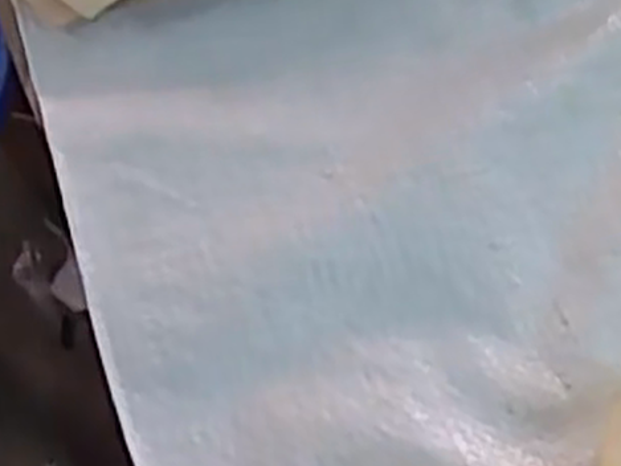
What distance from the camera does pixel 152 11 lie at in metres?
0.45

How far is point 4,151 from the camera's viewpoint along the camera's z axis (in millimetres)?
1162

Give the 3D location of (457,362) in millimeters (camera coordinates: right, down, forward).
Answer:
(49, 43, 352)

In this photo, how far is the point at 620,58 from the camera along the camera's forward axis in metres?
0.42

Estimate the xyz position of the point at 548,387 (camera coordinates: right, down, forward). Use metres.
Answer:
(0.079, 0.051, 0.343)

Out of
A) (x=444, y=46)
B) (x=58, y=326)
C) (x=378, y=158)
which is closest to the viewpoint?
(x=378, y=158)

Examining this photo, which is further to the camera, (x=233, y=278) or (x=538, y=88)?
(x=538, y=88)

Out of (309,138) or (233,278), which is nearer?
(233,278)

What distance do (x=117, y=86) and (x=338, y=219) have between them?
0.383 feet

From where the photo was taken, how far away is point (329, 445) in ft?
1.08

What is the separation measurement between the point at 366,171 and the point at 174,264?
2.96 inches

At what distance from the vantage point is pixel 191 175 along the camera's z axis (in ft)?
1.26

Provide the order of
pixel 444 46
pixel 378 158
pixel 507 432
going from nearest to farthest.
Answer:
pixel 507 432 < pixel 378 158 < pixel 444 46

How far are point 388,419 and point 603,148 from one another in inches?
5.57

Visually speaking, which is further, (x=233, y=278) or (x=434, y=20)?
(x=434, y=20)

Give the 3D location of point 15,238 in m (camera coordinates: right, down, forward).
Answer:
(-0.324, 0.004, 1.225)

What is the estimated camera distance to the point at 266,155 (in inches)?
15.35

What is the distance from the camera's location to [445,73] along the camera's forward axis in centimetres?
41.7

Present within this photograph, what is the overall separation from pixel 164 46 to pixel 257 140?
74 mm

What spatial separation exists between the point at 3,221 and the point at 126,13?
2.667ft

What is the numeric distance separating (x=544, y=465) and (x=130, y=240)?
15.7cm

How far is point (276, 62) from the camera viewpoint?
430 mm

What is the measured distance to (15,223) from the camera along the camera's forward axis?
1217 mm
